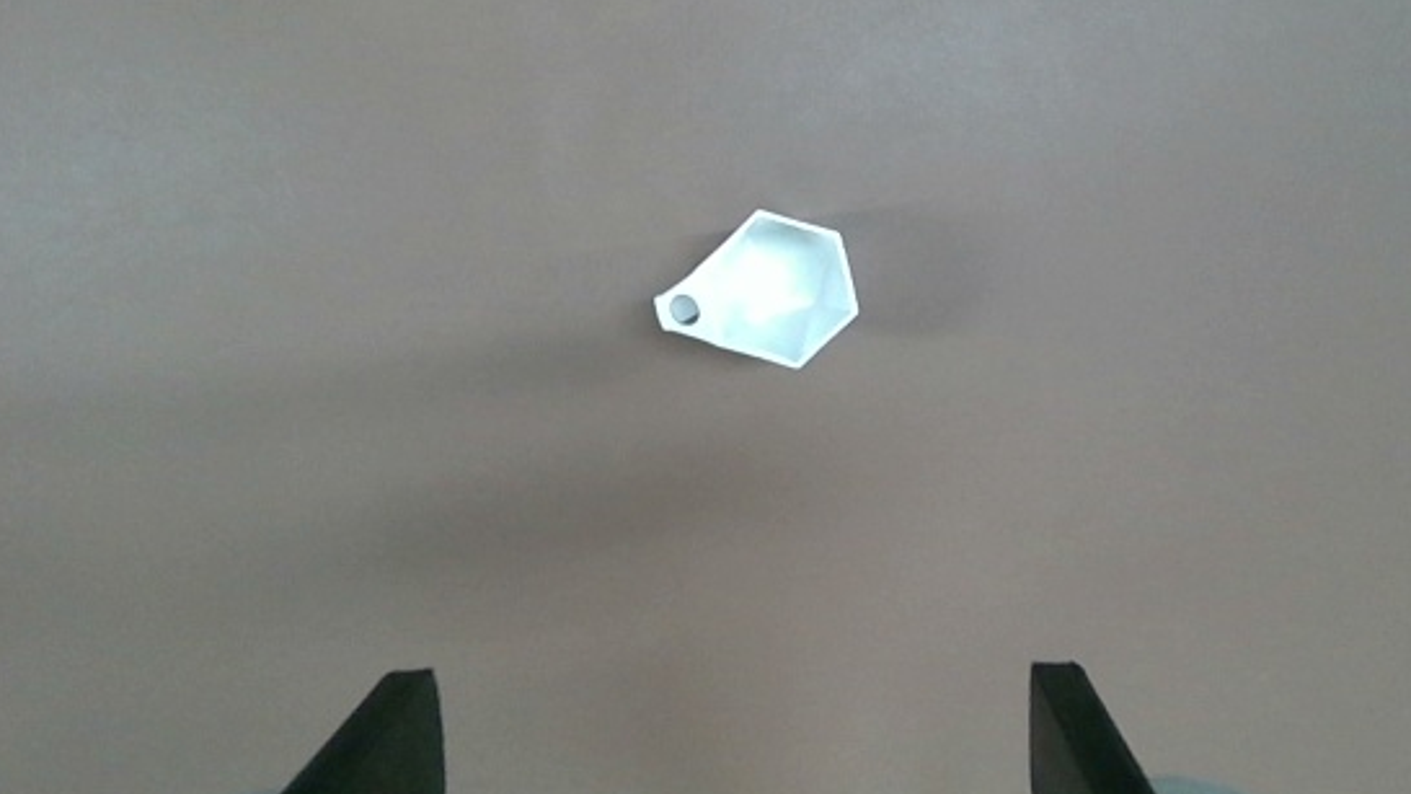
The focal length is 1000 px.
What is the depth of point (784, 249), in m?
0.607
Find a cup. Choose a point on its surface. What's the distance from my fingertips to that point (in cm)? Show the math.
Where the fingertips would meet: pixel (736, 684), depth ≈ 16.4 cm
Cup: pixel (766, 290), depth ≈ 60.7 cm
Ahead = object depth - fingertip depth = 60.7 - 16.4 = 44.3 cm
Right of the fingertips ≈ -1.1 cm
Down from the fingertips ≈ -7.7 cm
Total distance = sqrt(ahead^2 + right^2 + down^2) = sqrt(44.3^2 + (-1.1)^2 + (-7.7)^2) = 45.0 cm
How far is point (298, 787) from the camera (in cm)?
12.0
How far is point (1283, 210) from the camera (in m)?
0.618
